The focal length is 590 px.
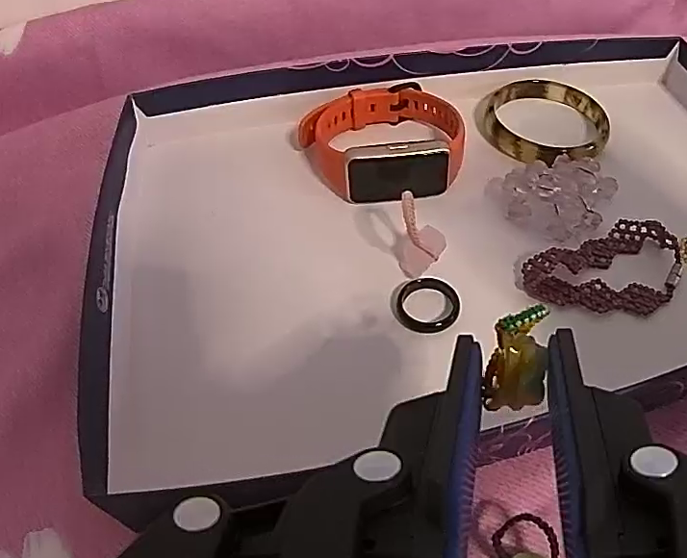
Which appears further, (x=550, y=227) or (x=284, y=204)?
(x=284, y=204)

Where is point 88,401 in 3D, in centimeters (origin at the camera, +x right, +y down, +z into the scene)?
(-7.8, 3.8, 16.4)

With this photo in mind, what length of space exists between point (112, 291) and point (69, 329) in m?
0.03

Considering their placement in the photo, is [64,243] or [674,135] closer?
[64,243]

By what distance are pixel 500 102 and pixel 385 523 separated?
247 millimetres

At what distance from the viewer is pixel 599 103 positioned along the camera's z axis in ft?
0.92

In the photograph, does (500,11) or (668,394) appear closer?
(668,394)

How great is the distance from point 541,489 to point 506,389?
65 mm

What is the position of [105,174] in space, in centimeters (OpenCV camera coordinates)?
(-9.8, -3.7, 22.2)

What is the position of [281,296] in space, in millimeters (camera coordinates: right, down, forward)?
(-23, 7, 217)

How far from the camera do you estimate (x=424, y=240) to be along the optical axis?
21.9 centimetres

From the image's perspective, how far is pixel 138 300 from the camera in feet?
0.72

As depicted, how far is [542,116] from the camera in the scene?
27.5 centimetres

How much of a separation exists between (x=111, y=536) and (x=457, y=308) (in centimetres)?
14.2

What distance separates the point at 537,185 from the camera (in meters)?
0.23

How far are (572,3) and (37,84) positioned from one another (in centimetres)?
33.5

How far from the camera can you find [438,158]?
229 millimetres

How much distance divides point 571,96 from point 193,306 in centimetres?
20.9

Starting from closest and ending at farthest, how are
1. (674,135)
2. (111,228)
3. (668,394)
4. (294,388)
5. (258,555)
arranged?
(258,555), (668,394), (294,388), (111,228), (674,135)

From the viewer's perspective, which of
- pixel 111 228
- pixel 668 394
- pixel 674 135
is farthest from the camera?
pixel 674 135

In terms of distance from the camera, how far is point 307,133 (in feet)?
0.85

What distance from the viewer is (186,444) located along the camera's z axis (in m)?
0.18

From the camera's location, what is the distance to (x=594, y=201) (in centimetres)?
23.0
